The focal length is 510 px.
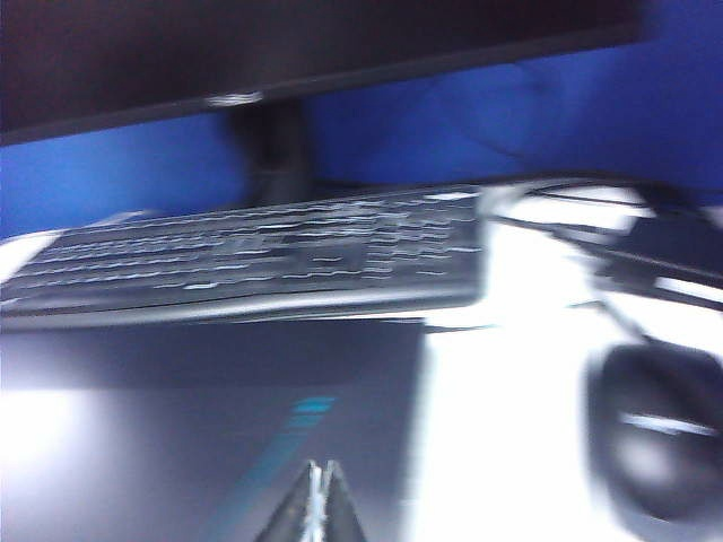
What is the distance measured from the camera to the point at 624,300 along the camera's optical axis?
311mm

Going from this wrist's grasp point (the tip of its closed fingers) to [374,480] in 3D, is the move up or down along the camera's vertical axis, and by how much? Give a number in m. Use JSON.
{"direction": "down", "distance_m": 0.044}

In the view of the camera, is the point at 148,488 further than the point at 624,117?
No

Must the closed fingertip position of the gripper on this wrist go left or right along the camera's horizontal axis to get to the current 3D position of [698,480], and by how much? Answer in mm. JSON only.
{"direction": "right", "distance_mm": 122}

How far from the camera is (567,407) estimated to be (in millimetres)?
238

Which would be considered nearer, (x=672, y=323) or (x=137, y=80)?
(x=672, y=323)

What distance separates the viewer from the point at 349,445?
21.4 centimetres

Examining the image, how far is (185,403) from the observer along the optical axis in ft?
0.841

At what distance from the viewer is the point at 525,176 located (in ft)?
1.770

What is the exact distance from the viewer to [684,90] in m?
0.495

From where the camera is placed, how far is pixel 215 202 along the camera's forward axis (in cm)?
62.6

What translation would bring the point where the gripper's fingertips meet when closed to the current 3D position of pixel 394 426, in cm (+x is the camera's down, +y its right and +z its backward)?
(3.0, 2.0, -12.4)

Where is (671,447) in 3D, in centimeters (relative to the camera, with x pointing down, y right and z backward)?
(6.3, 10.7, -18.2)

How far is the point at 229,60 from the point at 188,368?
249mm

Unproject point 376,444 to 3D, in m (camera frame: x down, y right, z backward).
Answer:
(0.072, 0.004, -0.212)

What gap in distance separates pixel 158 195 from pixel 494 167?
401 mm

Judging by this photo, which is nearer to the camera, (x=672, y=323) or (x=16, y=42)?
(x=672, y=323)

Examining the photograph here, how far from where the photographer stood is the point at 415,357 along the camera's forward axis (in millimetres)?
260

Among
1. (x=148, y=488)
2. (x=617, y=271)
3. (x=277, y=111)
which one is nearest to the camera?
(x=148, y=488)

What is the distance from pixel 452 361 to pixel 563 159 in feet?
1.138

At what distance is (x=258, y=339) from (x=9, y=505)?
0.440ft

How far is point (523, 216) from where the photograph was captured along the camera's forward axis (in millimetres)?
448

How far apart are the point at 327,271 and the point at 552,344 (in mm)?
168

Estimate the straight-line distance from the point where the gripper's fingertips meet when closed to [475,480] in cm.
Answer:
13.6

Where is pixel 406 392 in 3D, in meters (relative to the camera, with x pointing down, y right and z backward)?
(0.057, 0.018, -0.237)

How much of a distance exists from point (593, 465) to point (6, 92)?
0.532 m

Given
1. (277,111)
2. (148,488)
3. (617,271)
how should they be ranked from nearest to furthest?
(148,488) < (617,271) < (277,111)
